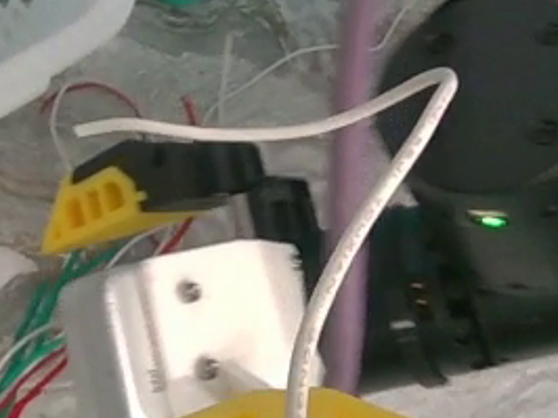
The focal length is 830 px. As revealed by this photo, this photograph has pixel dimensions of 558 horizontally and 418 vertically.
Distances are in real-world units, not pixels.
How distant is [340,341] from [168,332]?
0.198ft

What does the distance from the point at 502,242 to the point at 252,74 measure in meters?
0.272

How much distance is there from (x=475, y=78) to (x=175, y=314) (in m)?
0.093

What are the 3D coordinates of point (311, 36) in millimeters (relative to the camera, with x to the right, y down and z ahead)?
(19, -99, 468)

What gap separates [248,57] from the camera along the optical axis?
0.448m

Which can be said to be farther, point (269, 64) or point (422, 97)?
point (269, 64)

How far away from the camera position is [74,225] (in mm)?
305

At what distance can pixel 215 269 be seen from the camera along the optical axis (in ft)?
0.728

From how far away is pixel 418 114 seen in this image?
18.5 centimetres

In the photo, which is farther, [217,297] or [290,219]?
[290,219]

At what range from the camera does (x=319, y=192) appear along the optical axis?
1.424ft

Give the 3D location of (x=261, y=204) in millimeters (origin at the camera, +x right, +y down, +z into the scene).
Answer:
(-6, -2, 270)

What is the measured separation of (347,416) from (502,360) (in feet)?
0.597

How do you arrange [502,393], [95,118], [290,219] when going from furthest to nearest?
[502,393]
[95,118]
[290,219]

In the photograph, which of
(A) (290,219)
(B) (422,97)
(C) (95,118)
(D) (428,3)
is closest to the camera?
(B) (422,97)

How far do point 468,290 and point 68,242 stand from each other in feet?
0.483

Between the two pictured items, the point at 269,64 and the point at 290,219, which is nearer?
the point at 290,219

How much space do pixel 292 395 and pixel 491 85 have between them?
0.122 meters

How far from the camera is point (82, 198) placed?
29.7 centimetres

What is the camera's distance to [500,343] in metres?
0.250

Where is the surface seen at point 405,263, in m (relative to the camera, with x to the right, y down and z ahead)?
(0.038, 0.016, 0.250)

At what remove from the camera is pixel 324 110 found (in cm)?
45.4

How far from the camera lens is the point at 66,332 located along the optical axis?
22.2 centimetres
